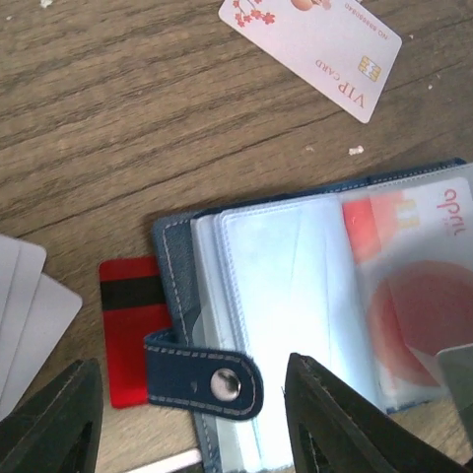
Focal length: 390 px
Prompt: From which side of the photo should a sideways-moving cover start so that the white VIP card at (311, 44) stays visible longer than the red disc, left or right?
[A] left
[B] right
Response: B

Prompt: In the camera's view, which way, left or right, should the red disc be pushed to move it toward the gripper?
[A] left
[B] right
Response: A

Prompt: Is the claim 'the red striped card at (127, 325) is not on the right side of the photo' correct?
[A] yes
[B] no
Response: A

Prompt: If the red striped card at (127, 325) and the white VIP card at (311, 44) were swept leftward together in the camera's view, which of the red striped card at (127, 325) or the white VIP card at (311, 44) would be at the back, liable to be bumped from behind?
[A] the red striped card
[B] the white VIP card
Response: B

